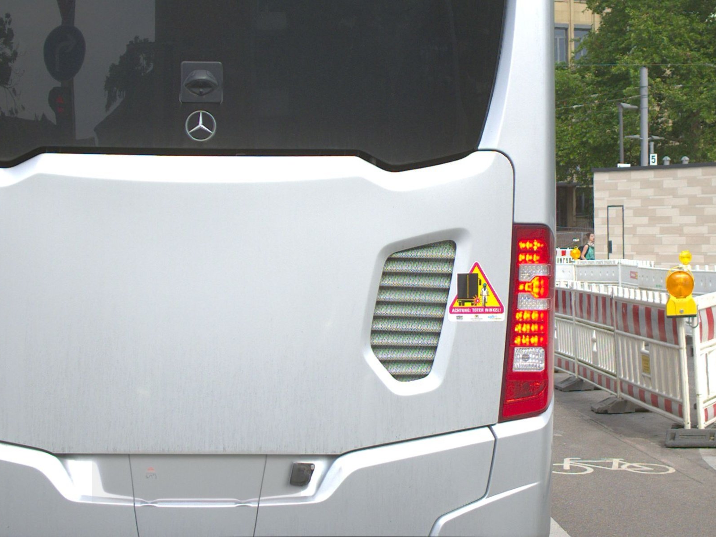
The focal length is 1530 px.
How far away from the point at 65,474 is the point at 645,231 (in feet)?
86.9

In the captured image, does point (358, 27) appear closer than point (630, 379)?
Yes

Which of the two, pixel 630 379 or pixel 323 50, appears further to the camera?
pixel 630 379

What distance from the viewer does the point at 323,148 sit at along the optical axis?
5.18 metres

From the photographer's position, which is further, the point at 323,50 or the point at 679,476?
the point at 679,476

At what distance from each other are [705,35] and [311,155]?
2840 inches

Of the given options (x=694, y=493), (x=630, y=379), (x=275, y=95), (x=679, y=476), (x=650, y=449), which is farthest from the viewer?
(x=630, y=379)

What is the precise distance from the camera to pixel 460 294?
205 inches

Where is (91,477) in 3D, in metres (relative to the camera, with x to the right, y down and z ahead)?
(-0.91, 0.71, 5.22)

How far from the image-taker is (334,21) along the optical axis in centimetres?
520

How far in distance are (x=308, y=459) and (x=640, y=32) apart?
76.4 meters

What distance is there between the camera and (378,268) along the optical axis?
5.46 m

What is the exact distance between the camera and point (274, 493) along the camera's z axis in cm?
517

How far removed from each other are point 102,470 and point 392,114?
156 cm

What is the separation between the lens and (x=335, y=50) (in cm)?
518

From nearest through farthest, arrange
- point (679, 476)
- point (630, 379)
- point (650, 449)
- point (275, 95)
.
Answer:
point (275, 95) → point (679, 476) → point (650, 449) → point (630, 379)

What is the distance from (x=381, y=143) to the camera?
17.1 feet

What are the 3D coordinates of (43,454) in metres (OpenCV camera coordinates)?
(-1.07, 0.63, 5.21)

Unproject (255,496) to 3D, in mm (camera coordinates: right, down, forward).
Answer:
(-346, 768, 5186)

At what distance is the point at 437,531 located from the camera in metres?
5.22

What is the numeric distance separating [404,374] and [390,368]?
0.08 m

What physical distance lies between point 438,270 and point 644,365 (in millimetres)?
8066

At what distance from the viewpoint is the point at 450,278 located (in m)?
5.31
